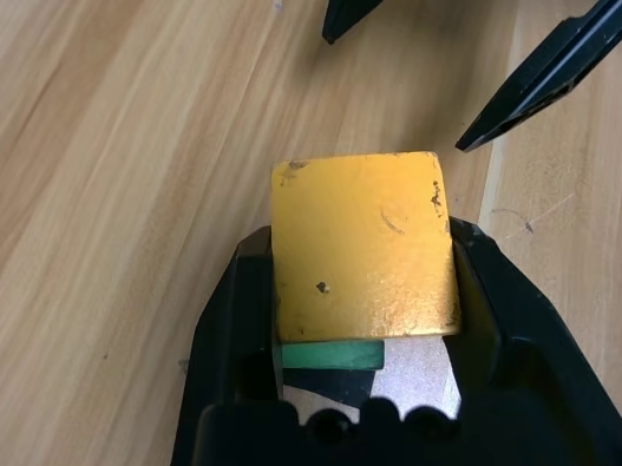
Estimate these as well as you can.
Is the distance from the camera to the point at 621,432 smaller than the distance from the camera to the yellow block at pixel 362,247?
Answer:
Yes
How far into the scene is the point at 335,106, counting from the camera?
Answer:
From the lens, the point at 335,106 is about 25.9 cm away.
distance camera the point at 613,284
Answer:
The z-distance from the camera to the point at 613,284 is 23.6 cm.
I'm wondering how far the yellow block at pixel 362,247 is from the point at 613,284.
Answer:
Measured point to point, the point at 613,284 and the yellow block at pixel 362,247 are 19.0 cm apart.
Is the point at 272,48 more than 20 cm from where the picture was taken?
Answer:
Yes
